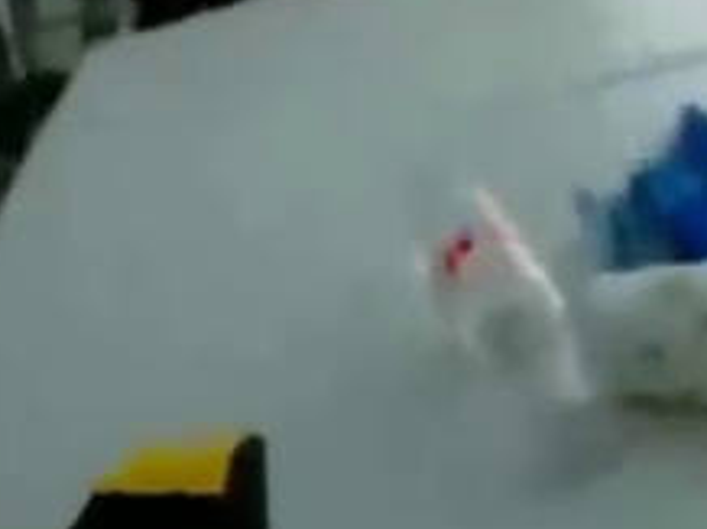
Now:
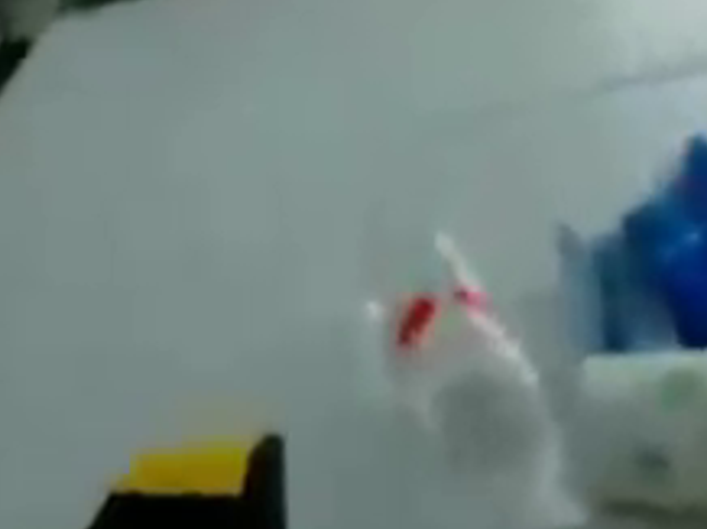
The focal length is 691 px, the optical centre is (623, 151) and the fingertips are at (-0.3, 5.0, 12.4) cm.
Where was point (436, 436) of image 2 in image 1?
[474, 354]
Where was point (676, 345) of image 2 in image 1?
[669, 261]
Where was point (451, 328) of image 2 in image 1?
[488, 255]
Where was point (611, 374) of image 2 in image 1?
[617, 286]
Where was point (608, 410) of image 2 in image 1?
[614, 313]
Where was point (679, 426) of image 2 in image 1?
[670, 323]
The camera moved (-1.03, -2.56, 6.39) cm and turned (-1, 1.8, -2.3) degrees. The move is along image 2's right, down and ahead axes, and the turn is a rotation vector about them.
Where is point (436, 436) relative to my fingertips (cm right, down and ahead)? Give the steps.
Match in image 1: (474, 354)
Lens distortion: too large to triangulate
Estimated depth ≈ 25.5 cm
Right of the camera ≈ -7.6 cm
Down from the camera ≈ 11.5 cm
Offset = (right, down, depth) - fingertips = (-7.6, 11.5, 25.5) - (-0.3, 5.0, 12.4) = (-7.3, 6.5, 13.1) cm
Between the fingers? no
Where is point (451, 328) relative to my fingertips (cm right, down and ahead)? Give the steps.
Match in image 1: (488, 255)
Lens distortion: small
Without the rotation = (488, 255) rotated by (1, -1.8, 2.3) degrees = (462, 237)
Parallax in y = 237 - 328 = -91 px
Pixels from centre = 237 - 151 = 86 px
Depth = (focal length × move down - pixels from centre × move ahead) / parallax = (691 × (-2.56) - 86 × 6.39) / (-91) = (-1768.96 - 549.54) / (-91) = -2318.5 / (-91) = 25.5 cm
Right of the camera ≈ -6.6 cm
Down from the camera ≈ 6.8 cm
Offset = (right, down, depth) - fingertips = (-6.6, 6.8, 25.5) - (-0.3, 5.0, 12.4) = (-6.3, 1.8, 13.1) cm
Between the fingers? no
